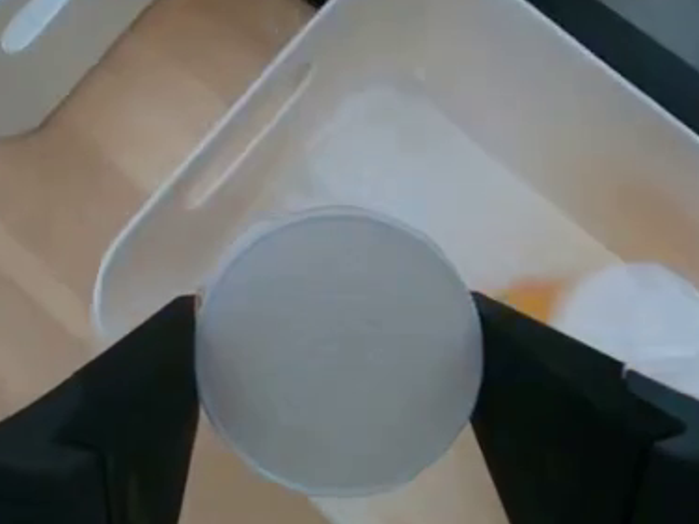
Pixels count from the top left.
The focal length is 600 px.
The along-axis distance from the fingertips to the smooth white bin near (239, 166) works out to 3.6 inches.
The lateral shift required before the jaws line up with the smooth white bin is 0.8 inches left.
The distance from the fingertips to the round white-capped bottle is 0.6 inches.
